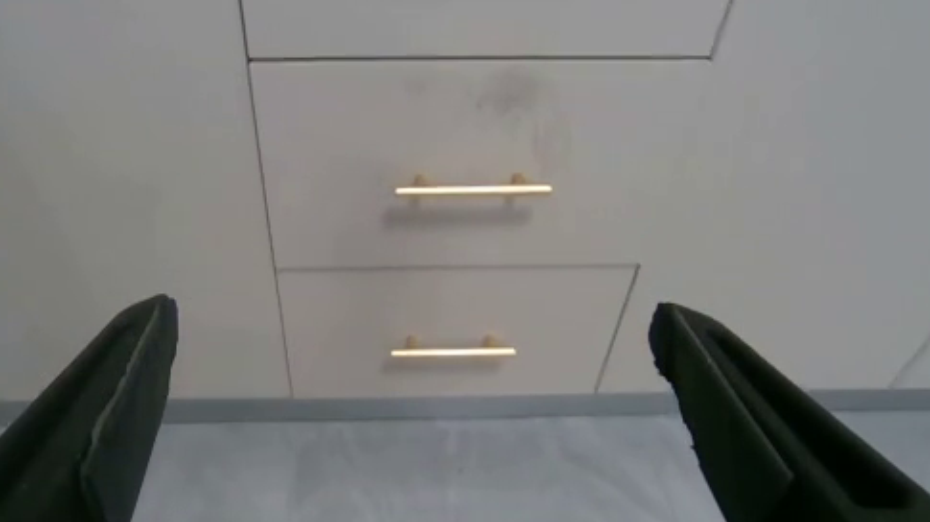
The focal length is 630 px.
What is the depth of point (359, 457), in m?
0.864
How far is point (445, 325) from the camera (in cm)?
72.8
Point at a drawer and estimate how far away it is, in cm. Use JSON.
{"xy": [543, 311], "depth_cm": 71.8}
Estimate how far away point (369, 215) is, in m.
0.628
